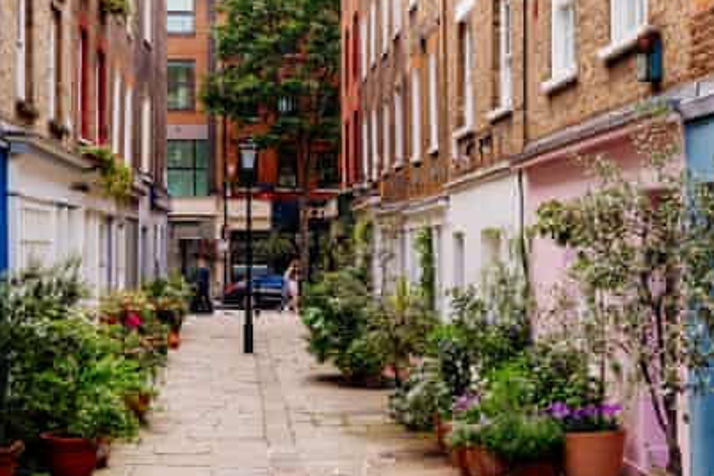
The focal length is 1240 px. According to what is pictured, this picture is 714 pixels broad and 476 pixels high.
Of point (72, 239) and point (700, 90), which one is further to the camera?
point (72, 239)

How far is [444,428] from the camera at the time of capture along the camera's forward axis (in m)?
11.6

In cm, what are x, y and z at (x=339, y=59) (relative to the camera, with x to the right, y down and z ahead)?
(-63, -633, 4381)

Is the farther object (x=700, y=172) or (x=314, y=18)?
(x=314, y=18)

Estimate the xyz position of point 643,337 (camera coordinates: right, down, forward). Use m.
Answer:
(1.57, 0.54, 7.11)

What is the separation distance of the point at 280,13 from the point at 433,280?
24.8 meters

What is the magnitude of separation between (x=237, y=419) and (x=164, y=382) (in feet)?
9.92

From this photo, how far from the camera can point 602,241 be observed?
721cm

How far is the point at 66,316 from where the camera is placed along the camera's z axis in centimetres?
1023

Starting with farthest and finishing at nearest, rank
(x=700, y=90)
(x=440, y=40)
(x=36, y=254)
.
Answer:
(x=440, y=40)
(x=36, y=254)
(x=700, y=90)

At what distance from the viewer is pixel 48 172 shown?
15455mm

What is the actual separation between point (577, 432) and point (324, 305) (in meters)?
8.64

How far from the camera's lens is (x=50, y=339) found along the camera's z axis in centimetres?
979

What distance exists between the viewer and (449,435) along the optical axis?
10526mm

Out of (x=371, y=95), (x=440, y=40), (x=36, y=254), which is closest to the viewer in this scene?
(x=36, y=254)

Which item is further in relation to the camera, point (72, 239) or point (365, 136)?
point (365, 136)

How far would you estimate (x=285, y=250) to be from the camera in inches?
1718

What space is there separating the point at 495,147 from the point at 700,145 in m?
6.86

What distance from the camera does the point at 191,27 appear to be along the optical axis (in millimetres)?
46877

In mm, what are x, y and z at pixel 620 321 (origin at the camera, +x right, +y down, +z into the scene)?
(1456, 457, 7171)

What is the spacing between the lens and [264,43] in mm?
42667

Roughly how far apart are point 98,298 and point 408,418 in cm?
631

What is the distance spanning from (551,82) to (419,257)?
9202 mm
